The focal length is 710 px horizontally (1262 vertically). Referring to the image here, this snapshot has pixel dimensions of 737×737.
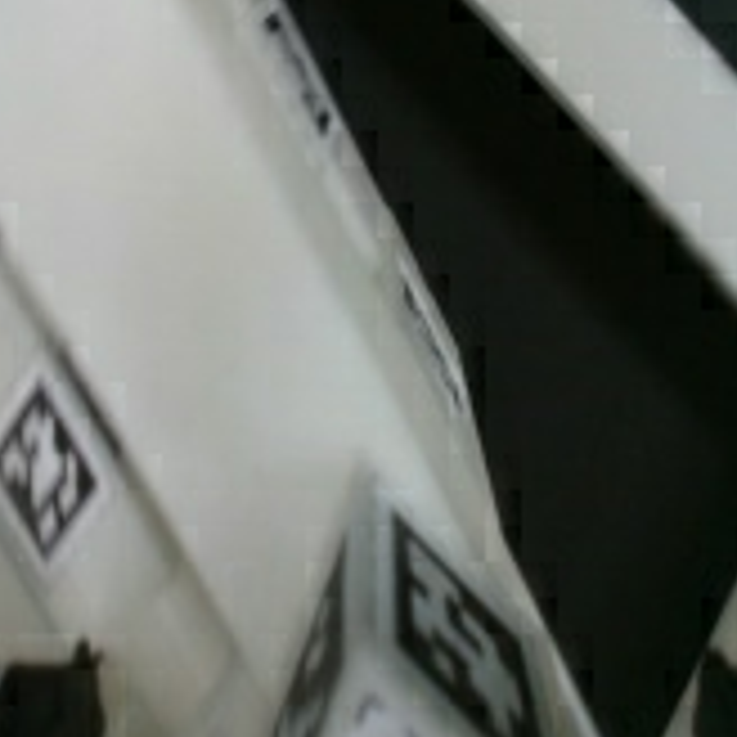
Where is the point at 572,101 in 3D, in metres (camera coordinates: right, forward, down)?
(0.045, 0.156, -0.033)

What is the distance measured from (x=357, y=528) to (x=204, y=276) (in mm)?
27

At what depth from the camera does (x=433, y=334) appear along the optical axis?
16.8cm

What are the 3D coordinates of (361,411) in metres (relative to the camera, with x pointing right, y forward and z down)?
(-0.001, 0.094, 0.003)

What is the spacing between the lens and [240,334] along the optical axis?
0.093 metres

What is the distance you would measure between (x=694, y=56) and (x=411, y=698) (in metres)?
0.122

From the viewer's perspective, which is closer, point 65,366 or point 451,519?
point 451,519

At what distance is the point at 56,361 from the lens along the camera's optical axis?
0.544 feet

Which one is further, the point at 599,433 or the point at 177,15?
the point at 599,433

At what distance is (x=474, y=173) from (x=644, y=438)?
2.53 inches

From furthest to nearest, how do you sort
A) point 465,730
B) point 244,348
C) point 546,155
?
1. point 546,155
2. point 244,348
3. point 465,730

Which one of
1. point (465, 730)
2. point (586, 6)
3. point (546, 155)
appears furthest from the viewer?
point (546, 155)

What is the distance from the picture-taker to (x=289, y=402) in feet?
0.309

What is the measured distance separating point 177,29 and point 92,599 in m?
0.114

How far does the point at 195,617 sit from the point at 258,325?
100 mm

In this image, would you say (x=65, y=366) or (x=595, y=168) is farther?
(x=595, y=168)

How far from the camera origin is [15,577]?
0.130 metres

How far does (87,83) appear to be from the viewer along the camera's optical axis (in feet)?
0.287

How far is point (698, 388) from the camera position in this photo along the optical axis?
199 millimetres

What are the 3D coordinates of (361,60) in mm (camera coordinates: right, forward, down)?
(-2, 185, -46)

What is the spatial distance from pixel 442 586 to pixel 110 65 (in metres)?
0.055

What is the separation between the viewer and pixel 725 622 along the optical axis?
0.207 meters

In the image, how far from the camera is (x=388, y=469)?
0.096m
